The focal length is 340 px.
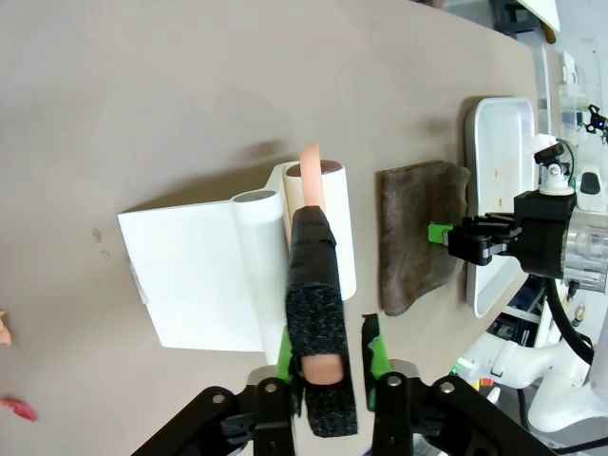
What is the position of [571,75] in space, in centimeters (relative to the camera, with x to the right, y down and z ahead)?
(168.2, -99.4, 153.5)

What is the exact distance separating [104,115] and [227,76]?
0.301 feet

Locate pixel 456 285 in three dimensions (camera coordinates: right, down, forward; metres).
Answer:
(0.240, 0.082, 0.504)

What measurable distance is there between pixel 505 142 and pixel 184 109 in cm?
56.0

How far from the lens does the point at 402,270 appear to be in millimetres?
381

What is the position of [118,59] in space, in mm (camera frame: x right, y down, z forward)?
(-118, -110, 177)

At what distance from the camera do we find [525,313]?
180.6 centimetres

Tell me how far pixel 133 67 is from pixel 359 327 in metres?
0.329

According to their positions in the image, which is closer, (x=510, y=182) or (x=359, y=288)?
(x=359, y=288)

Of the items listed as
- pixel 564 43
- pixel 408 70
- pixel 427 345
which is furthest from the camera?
pixel 564 43

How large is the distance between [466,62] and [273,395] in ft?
1.652

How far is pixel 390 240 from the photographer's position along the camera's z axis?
1.183 ft

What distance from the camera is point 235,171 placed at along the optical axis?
0.247 meters

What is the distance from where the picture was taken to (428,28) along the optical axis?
35.5cm

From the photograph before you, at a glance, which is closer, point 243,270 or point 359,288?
point 243,270

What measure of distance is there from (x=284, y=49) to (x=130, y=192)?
161 mm

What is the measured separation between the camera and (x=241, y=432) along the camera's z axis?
91 mm

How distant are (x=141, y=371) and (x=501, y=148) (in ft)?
2.017

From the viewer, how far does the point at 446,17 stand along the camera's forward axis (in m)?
0.374

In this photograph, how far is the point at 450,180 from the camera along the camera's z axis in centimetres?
40.2

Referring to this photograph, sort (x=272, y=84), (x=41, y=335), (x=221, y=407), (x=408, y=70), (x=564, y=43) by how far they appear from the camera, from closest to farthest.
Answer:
(x=221, y=407)
(x=41, y=335)
(x=272, y=84)
(x=408, y=70)
(x=564, y=43)

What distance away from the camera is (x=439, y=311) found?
19.10 inches

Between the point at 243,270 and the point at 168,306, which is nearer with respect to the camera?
the point at 243,270
